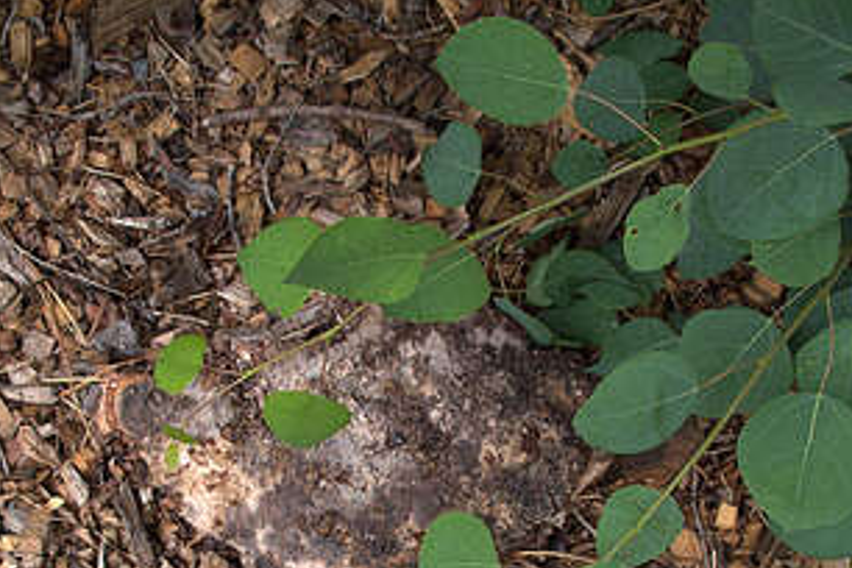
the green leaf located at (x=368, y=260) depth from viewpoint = 43.5 centimetres
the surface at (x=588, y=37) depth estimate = 56.9 centimetres
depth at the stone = 58.0 centimetres
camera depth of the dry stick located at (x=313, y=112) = 58.4 centimetres
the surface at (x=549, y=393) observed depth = 58.2 centimetres
